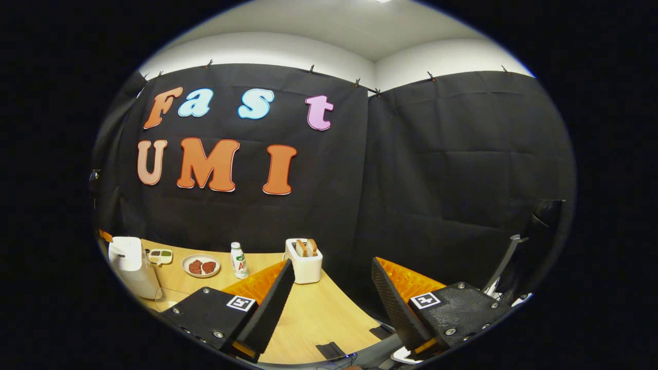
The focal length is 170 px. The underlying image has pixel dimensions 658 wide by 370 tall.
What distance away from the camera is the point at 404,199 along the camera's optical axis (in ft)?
2.765

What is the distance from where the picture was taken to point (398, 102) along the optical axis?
937 millimetres

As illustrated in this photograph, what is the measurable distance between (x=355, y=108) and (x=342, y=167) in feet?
1.741

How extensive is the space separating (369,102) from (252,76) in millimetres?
936

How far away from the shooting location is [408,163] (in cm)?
85.3

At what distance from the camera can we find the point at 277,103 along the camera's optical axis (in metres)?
0.832

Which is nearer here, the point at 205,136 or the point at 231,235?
the point at 205,136

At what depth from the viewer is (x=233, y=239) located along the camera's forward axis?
795 millimetres

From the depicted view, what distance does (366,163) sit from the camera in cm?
113.4

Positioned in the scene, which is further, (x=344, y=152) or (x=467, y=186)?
(x=344, y=152)

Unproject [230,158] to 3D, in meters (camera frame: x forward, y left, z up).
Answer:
(0.756, 0.548, 0.183)

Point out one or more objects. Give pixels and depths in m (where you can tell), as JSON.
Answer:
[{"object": "rice cooker", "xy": [131, 267]}, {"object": "toaster", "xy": [304, 260], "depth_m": 0.558}, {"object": "small tray", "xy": [160, 255]}, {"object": "plate", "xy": [201, 265]}, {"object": "bottle", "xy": [238, 260], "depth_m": 0.518}]

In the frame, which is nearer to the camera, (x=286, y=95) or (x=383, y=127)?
(x=286, y=95)

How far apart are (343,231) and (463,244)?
2.515 ft

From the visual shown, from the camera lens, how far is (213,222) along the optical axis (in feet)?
2.435

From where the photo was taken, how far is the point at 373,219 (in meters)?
0.996

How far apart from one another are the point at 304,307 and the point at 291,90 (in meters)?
1.271

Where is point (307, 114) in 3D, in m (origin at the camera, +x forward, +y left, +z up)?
(0.926, 0.151, 0.516)
